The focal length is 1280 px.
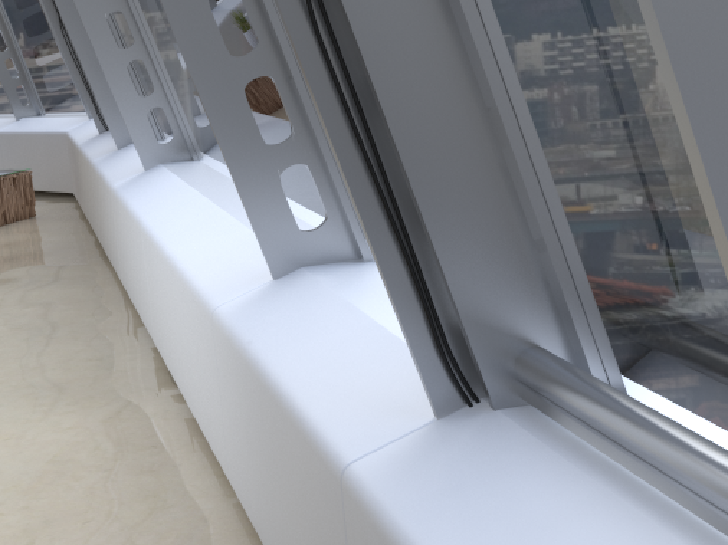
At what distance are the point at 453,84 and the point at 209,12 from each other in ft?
5.36

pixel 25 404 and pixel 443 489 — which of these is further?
pixel 25 404

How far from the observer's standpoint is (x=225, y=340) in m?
3.81

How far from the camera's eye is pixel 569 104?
213 cm

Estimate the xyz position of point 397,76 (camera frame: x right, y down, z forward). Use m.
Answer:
(0.06, -0.36, 2.36)

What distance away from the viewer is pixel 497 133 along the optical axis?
2.43 meters

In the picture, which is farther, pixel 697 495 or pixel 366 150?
pixel 366 150

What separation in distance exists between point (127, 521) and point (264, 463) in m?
0.80

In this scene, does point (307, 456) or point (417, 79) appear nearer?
point (417, 79)

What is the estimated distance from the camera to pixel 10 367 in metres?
5.96

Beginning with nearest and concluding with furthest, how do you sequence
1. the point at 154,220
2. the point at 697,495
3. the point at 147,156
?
the point at 697,495 < the point at 154,220 < the point at 147,156

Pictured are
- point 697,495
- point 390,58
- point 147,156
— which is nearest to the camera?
point 697,495

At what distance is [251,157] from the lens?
3.95m

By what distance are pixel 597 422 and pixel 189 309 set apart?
101 inches

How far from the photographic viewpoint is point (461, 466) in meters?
2.37

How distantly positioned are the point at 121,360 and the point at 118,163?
8.18 feet

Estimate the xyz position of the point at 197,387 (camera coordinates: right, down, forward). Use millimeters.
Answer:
(-602, 417, 4598)

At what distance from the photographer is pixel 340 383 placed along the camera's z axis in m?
2.99

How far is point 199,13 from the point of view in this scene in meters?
3.82

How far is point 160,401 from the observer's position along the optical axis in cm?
524

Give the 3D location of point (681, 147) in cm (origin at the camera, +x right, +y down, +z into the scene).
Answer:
(44, -18, 184)

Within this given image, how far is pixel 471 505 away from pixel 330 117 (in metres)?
0.76

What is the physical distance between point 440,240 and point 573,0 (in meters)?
0.62
